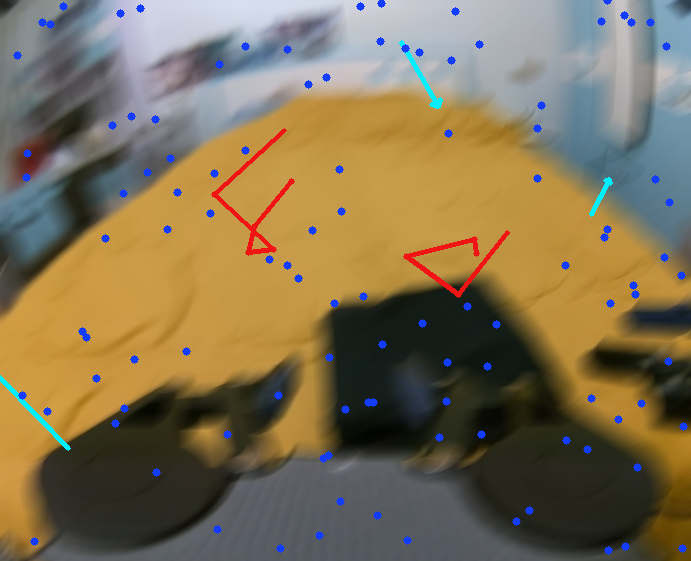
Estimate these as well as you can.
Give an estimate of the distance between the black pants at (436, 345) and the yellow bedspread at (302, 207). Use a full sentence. The distance of the black pants at (436, 345) from the yellow bedspread at (302, 207) is about 49.9 centimeters.
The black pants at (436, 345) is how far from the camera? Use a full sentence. Measured from the camera, the black pants at (436, 345) is 33.1 centimeters away.
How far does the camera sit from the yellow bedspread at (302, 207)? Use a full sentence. The yellow bedspread at (302, 207) is at a depth of 71.9 centimeters.
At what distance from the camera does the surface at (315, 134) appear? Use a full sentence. Looking through the camera, the surface at (315, 134) is about 124.1 centimeters away.
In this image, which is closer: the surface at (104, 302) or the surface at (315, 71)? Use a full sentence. Of the surface at (104, 302) and the surface at (315, 71), the lower depth value goes to the surface at (104, 302).
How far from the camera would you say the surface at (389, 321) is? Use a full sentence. The distance between the lens and the surface at (389, 321) is 37.2 centimeters.
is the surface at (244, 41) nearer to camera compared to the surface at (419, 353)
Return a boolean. false
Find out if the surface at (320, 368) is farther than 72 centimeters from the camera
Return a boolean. false
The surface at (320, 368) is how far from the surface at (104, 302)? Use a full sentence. The vector from the surface at (104, 302) to the surface at (320, 368) has a length of 45.1 centimeters.
